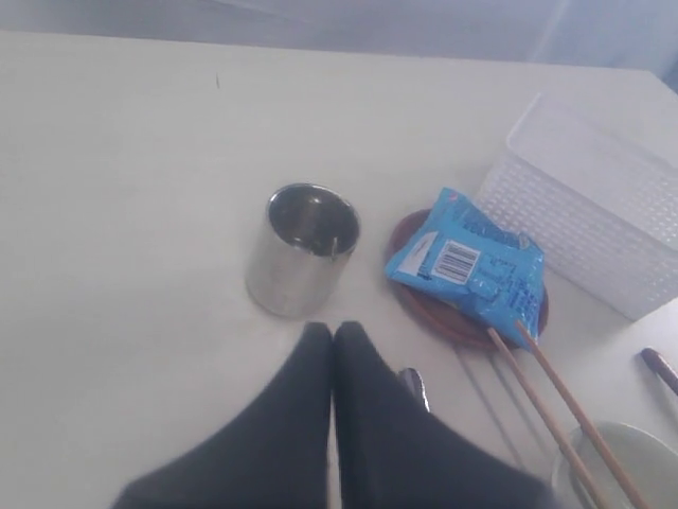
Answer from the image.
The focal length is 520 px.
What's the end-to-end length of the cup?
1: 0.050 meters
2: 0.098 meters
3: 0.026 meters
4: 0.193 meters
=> 2: 0.098 meters
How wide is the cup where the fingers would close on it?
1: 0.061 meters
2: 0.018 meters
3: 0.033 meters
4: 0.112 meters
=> 1: 0.061 meters
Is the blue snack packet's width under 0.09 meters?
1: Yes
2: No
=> 2: No
